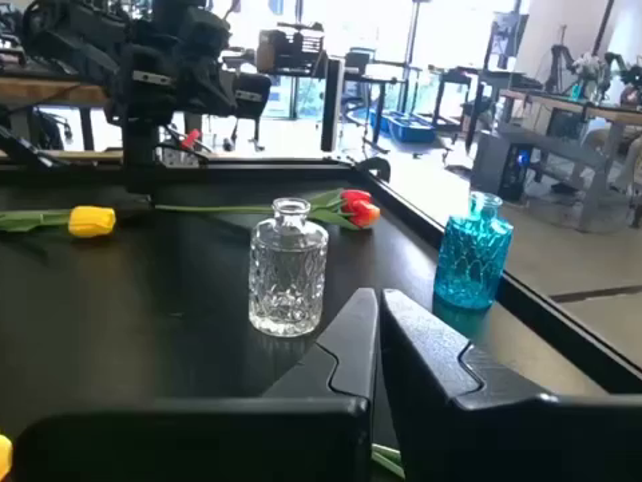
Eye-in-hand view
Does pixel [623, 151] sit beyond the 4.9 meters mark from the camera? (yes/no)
No.
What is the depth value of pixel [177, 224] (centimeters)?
55.7 centimeters or so.
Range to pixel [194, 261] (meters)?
Pixel [194, 261] sits about 0.472 meters away.
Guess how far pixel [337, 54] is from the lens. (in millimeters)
Close to 4060 millimeters.
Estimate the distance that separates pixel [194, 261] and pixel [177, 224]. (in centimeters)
Estimated: 10.5 centimeters.
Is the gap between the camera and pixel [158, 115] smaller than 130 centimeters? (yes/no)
Yes.
